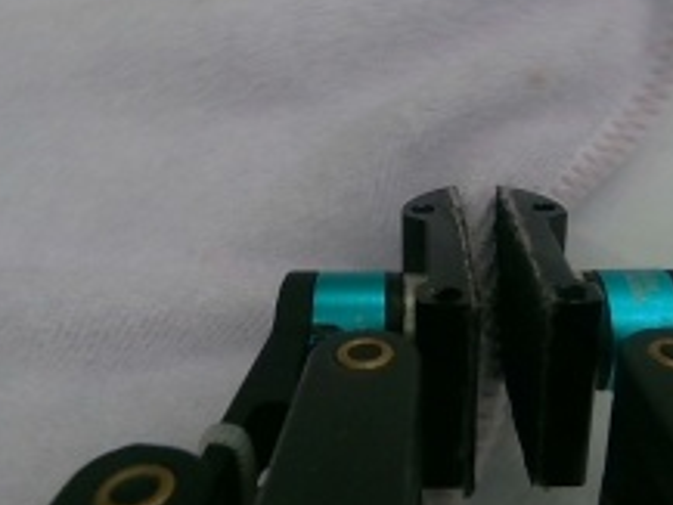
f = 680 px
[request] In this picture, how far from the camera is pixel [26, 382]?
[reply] 4.2 inches
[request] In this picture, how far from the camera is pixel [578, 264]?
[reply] 3.9 inches
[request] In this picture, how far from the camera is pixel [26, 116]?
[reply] 5.7 inches
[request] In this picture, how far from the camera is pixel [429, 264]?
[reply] 3.3 inches
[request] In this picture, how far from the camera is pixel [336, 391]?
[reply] 2.6 inches
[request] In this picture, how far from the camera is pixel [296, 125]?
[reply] 5.0 inches
